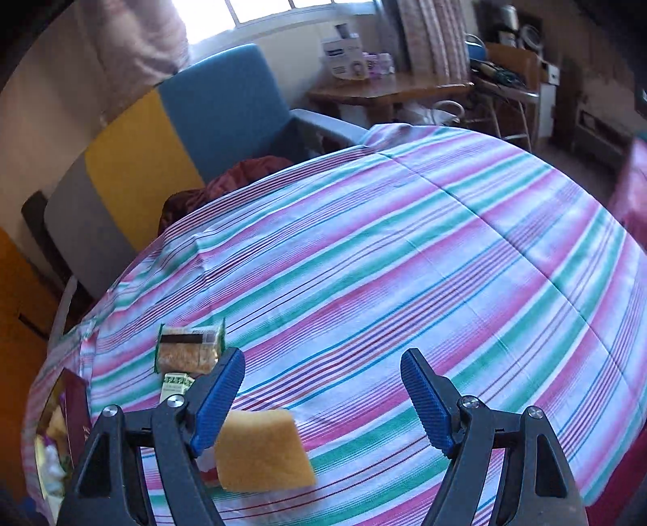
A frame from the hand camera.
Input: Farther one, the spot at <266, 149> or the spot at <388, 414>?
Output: The spot at <266, 149>
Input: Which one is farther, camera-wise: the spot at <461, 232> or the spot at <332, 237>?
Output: The spot at <332, 237>
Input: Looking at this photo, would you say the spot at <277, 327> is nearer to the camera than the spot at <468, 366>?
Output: No
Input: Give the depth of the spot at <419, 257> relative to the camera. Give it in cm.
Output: About 23.7 cm
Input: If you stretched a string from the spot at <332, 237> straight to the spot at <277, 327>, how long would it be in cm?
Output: About 12.2 cm
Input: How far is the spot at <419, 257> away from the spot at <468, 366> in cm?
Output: About 11.9 cm
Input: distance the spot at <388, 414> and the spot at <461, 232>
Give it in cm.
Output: About 20.2 cm
